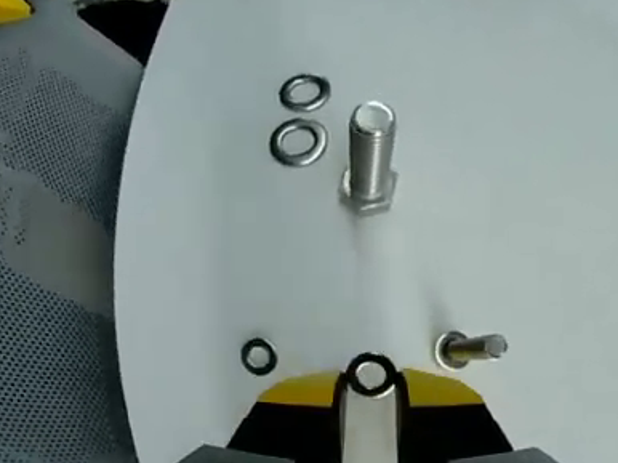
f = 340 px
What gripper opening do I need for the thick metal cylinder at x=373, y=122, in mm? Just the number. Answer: 18
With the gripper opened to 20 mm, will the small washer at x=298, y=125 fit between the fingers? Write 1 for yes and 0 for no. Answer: 0
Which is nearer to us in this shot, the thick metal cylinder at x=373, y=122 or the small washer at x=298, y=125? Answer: thick metal cylinder
